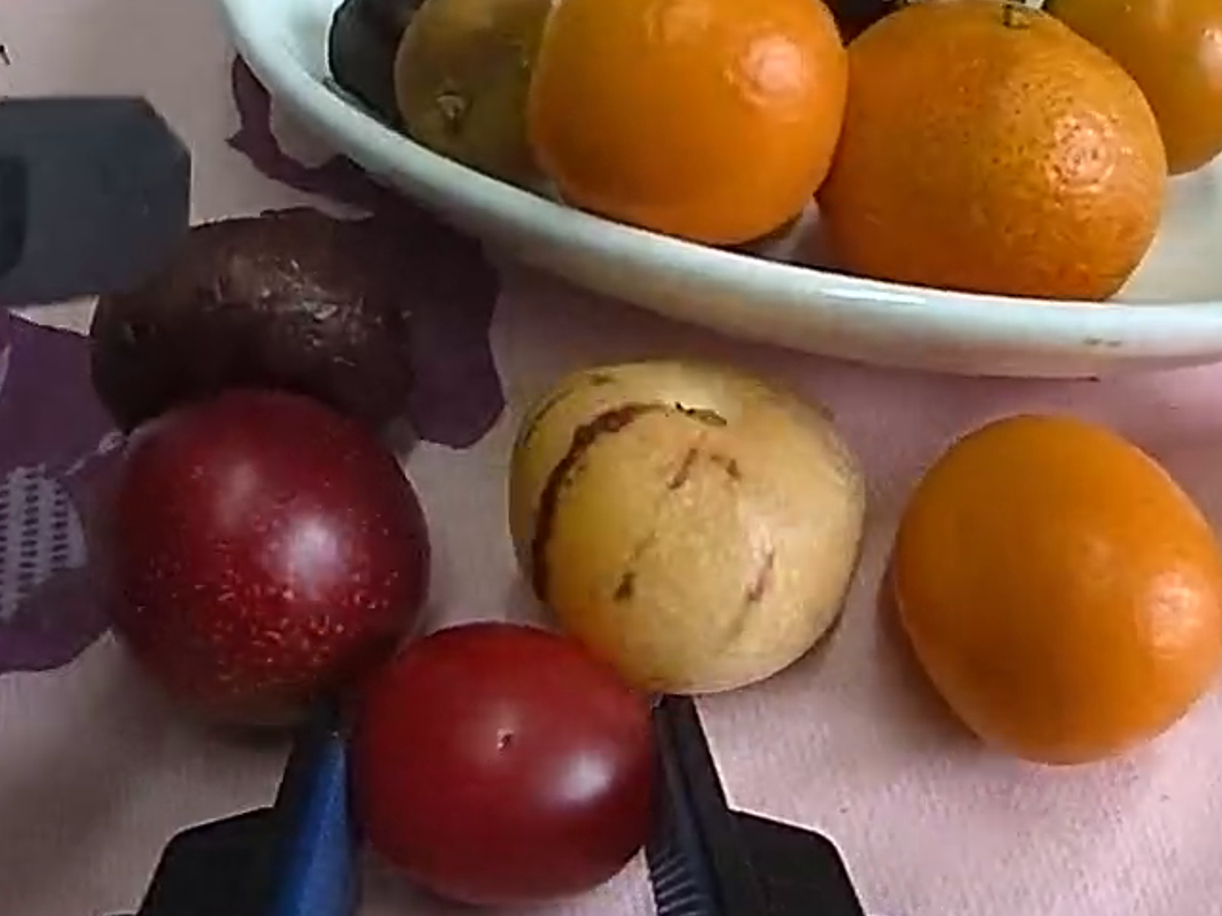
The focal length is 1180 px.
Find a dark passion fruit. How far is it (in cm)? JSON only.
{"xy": [251, 320], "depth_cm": 13.4}
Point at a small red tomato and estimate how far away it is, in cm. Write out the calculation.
Location: (509, 763)
Opposite edges: (352, 776), (655, 753)
Size in pixels = √((655 - 352)² + (776 - 753)²) = 304 px
Real size ≈ 3.0 cm
Depth = focal length × real size / size in pixels = 1180 × 3.0 / 304 = 11.6 cm
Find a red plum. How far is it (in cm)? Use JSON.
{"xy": [270, 559], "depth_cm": 12.0}
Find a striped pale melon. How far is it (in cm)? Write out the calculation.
Location: (691, 521)
Opposite edges: (508, 514), (861, 541)
Size in pixels = √((861 - 508)² + (541 - 514)²) = 354 px
Real size ≈ 3.8 cm
Depth = focal length × real size / size in pixels = 1180 × 3.8 / 354 = 12.7 cm
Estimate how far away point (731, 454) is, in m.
0.12
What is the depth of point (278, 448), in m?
0.12
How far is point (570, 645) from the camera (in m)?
0.12
